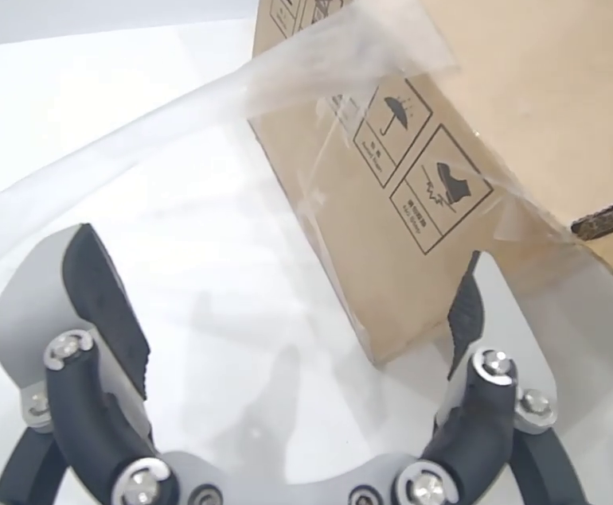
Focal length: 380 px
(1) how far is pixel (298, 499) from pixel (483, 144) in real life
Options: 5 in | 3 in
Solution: 5 in
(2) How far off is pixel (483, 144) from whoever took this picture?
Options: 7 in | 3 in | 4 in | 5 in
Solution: 5 in
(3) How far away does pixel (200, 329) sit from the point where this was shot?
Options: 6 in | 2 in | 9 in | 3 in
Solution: 9 in
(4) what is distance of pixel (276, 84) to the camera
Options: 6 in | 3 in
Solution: 6 in
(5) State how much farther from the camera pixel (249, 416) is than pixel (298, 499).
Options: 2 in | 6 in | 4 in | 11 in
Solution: 6 in
